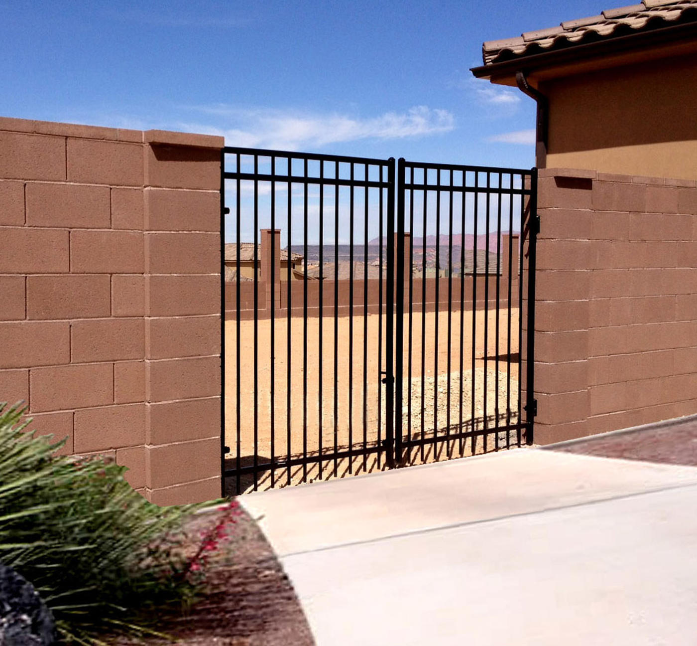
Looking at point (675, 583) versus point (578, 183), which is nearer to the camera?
point (675, 583)

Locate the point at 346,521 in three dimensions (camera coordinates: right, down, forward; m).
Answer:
(-0.01, 1.20, 4.97)

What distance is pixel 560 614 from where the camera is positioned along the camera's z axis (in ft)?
11.7

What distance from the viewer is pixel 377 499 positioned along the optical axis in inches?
213

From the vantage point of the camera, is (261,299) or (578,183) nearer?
(578,183)

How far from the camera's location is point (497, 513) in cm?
502

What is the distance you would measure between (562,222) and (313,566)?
160 inches

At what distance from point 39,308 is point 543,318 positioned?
4181mm

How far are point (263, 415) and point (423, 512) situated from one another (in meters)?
4.64

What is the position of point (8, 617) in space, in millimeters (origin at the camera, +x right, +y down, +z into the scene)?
(-1157, 1001, 2785)

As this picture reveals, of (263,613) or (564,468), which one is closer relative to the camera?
(263,613)

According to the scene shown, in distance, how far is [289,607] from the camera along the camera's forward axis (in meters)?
3.69

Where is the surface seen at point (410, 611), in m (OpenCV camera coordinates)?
(0.28, 1.28, 3.64)

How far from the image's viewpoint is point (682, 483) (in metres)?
5.66

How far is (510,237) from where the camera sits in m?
6.12

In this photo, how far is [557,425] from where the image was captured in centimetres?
718

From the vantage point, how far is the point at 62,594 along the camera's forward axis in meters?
3.12

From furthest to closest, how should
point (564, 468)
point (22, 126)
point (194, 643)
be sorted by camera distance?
1. point (564, 468)
2. point (22, 126)
3. point (194, 643)

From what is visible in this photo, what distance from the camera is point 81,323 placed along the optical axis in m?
4.87

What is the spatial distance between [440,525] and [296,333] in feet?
43.9

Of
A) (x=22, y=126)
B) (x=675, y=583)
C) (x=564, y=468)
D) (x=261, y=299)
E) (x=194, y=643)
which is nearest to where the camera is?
(x=194, y=643)

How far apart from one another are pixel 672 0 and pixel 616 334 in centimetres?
450

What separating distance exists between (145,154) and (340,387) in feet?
22.3
